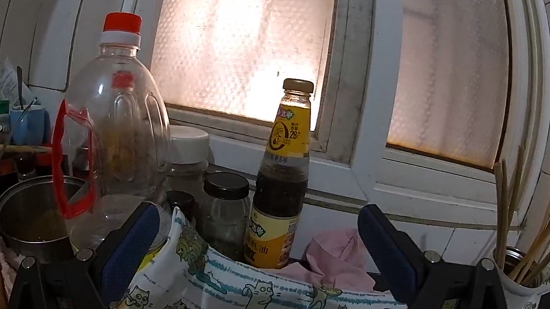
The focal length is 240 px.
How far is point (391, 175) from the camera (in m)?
0.31
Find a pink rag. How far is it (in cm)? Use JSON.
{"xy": [339, 258], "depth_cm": 23.4}
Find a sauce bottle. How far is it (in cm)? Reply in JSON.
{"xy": [283, 183], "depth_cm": 23.4}
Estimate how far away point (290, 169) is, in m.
0.23
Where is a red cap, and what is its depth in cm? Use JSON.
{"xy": [123, 22], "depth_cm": 13.2}
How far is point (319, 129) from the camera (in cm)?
29.8
